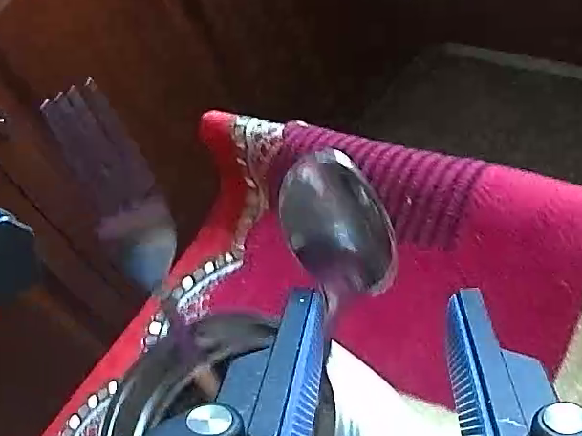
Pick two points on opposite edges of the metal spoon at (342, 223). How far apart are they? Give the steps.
Physical span ≈ 2.3 cm
Opposite edges: (292, 252), (382, 202)
Apparent span = √((382 − 292)² + (252 − 202)²) = 103 px
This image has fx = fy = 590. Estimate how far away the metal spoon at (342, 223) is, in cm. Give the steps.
Depth = focal length × physical span / apparent span = 590 × 2.3 / 103 = 13.2 cm
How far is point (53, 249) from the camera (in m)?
0.67
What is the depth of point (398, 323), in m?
0.27
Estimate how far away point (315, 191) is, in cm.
12.9
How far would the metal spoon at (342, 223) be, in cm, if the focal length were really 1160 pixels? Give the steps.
Depth = focal length × physical span / apparent span = 1160 × 2.3 / 103 = 25.9 cm
